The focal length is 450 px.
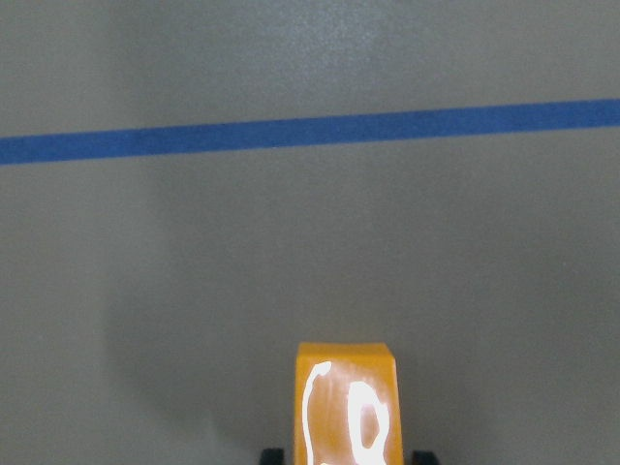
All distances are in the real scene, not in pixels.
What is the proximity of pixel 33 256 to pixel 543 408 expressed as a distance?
0.191 meters

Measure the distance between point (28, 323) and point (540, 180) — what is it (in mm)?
190

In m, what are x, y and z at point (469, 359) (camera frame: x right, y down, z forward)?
(0.056, 0.046, 0.159)

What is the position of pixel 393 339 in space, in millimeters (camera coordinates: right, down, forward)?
(29, 39, 159)

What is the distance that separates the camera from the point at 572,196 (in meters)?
0.159

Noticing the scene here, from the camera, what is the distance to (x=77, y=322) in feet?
0.528

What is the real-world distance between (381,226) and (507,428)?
0.084 metres

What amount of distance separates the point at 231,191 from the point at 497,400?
120 millimetres

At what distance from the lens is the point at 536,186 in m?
0.159

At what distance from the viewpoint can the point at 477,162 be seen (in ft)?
0.523

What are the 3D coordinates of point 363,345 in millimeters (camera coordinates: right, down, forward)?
(18, 40, 157)

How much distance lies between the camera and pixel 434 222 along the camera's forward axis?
15.9 cm

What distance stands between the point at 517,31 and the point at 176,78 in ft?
0.405

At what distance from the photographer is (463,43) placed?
0.525ft

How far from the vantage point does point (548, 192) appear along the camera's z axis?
159 mm

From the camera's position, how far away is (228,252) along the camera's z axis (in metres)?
0.160

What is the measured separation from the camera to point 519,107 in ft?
0.523

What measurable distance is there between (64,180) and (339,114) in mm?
102
